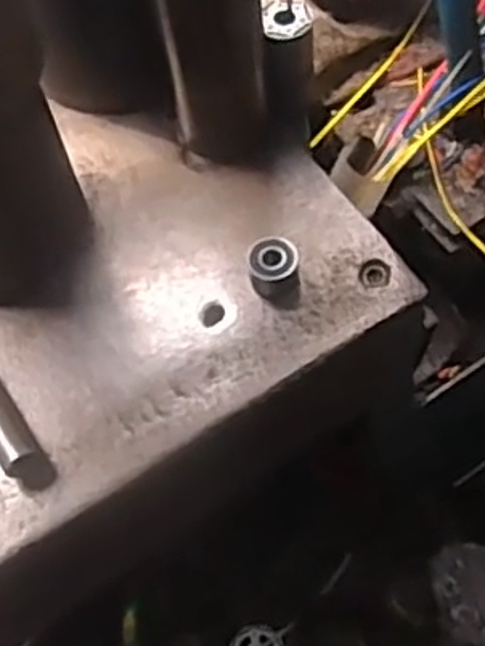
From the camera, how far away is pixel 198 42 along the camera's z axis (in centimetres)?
54.3

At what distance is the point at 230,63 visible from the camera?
1.851 ft

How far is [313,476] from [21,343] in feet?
1.39

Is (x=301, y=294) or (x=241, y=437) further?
(x=241, y=437)

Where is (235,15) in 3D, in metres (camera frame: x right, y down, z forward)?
(-0.004, -0.180, 0.528)

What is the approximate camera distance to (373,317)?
55.7cm

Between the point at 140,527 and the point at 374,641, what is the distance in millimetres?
242

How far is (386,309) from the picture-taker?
1.831 ft

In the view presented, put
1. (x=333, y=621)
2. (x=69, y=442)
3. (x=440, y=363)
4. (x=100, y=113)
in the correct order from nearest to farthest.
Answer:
(x=69, y=442)
(x=100, y=113)
(x=440, y=363)
(x=333, y=621)

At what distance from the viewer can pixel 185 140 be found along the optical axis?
0.63 metres

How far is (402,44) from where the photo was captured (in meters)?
0.78

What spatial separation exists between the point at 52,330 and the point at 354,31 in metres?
0.38

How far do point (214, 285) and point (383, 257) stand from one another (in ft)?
0.35

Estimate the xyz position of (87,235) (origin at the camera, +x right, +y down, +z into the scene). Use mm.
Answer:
(-101, -58, 604)

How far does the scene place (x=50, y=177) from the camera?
564 mm

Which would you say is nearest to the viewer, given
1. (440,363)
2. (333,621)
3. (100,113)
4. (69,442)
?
(69,442)

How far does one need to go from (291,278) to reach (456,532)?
1.382 feet

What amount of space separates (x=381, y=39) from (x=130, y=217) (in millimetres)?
311

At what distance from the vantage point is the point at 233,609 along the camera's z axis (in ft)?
2.93

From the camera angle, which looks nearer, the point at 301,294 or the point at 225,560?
the point at 301,294

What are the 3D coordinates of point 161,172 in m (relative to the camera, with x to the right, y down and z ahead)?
(-0.055, -0.103, 0.624)

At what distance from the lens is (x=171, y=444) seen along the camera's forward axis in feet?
1.74

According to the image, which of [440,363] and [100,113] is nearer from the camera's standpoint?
[100,113]
